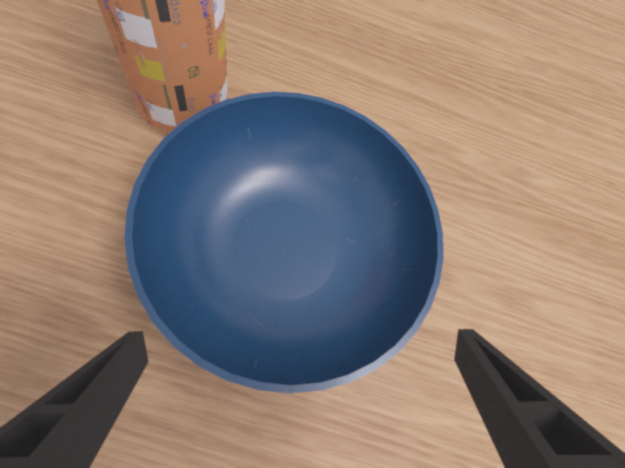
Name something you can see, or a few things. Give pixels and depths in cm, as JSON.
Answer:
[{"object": "can", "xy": [169, 55], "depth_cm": 17.2}, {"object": "bowl", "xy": [284, 242], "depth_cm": 21.8}]

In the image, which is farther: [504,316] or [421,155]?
[421,155]

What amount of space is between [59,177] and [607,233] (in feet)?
1.110

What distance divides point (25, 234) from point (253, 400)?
14.2 cm

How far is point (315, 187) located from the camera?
231 millimetres

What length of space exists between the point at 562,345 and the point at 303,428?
158 mm

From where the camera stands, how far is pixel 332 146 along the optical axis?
22.4cm

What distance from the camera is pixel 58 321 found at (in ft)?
0.621

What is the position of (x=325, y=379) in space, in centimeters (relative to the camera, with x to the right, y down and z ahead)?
(0.6, 6.0, 16.3)

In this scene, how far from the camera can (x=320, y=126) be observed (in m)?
0.219

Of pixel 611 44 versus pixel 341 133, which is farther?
pixel 611 44

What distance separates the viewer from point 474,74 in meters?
0.293

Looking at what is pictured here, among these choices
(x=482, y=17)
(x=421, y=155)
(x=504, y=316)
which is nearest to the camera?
(x=504, y=316)

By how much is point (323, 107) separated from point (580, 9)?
11.40 inches

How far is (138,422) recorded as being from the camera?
7.12 inches

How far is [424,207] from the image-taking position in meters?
0.201

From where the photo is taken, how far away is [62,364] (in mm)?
183

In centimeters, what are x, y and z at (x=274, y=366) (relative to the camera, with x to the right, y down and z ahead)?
(-1.7, 5.9, 17.7)
